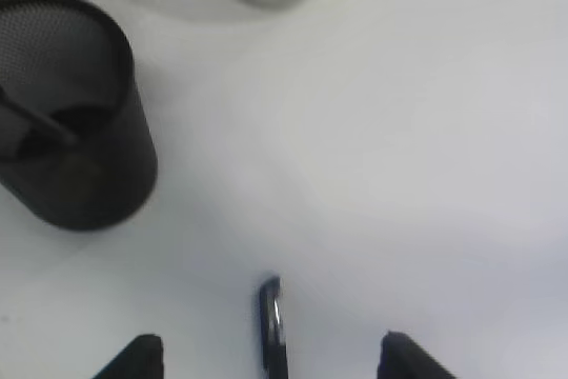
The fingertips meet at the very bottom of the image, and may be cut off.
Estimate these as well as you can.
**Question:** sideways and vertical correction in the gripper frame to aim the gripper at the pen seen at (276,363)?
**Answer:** Right by 0.5 cm and down by 8.9 cm

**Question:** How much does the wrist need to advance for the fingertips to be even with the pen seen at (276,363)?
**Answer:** 13.2 cm

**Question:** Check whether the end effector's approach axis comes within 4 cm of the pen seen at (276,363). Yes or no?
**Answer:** No

